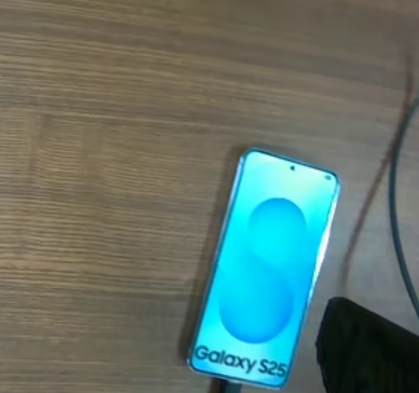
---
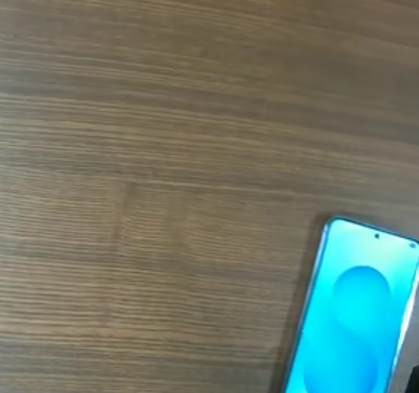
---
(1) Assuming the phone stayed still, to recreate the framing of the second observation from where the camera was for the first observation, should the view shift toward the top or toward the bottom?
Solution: Toward the top
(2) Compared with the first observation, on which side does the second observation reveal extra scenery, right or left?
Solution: Left
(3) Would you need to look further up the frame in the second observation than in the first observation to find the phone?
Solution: No
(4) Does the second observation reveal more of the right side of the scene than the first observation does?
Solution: No
